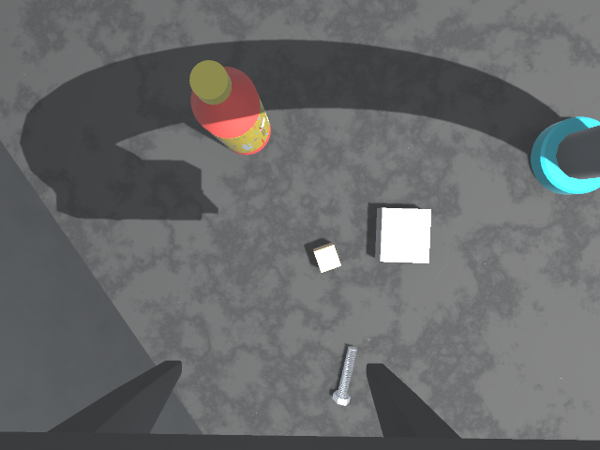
viewer distance to the block seen at (326, 257) - 0.40 m
camera range to the bottle seen at (229, 107) - 0.29 m
the bolt seen at (345, 378) observed depth - 0.42 m
farther item, the spot at pixel (570, 61) vs the spot at pixel (128, 352) - the spot at pixel (128, 352)
